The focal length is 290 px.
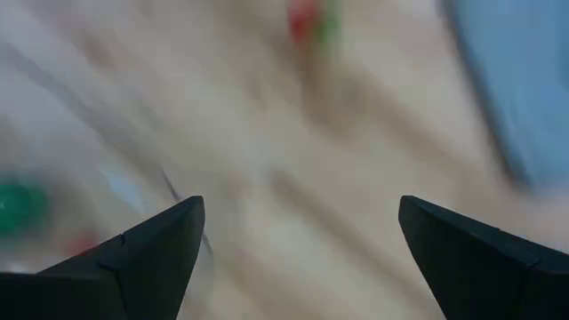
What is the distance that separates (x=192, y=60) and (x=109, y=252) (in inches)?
8.67

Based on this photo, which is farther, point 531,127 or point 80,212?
point 80,212

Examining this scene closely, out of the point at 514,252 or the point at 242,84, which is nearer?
the point at 514,252

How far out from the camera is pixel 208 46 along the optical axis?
251 millimetres

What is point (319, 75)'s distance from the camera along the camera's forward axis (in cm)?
24.0

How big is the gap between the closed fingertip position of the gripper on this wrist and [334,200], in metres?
0.133

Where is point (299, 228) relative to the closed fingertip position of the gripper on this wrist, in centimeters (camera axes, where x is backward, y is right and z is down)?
(-13.2, 0.2, 3.9)

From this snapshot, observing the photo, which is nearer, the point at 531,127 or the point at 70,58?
the point at 531,127

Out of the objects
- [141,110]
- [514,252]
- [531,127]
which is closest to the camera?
[514,252]

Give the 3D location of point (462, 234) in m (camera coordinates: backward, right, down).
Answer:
(-0.077, 0.048, 0.020)

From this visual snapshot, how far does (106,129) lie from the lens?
0.261m

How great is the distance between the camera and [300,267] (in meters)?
0.241

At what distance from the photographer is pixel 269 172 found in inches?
9.61

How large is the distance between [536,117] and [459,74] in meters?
0.062

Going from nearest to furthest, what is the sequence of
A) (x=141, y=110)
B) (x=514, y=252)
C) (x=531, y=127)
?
(x=514, y=252)
(x=531, y=127)
(x=141, y=110)

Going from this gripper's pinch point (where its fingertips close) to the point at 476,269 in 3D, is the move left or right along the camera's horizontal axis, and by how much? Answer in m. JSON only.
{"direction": "right", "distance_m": 0.038}

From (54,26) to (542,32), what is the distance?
412 millimetres

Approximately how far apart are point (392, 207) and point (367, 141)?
0.057m

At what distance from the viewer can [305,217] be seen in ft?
0.789

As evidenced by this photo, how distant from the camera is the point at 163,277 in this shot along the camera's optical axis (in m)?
0.075

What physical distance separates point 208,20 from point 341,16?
0.375 feet

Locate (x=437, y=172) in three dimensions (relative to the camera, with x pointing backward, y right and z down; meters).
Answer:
(-0.229, 0.122, 0.011)

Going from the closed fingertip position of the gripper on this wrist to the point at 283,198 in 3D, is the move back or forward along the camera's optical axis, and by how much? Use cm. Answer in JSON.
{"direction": "forward", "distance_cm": 13.4}

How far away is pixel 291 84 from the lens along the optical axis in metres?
0.243

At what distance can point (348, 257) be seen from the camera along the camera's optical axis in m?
0.236

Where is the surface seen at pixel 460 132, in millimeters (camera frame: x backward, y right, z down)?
(-227, 139, -21)

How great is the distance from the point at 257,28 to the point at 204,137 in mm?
104
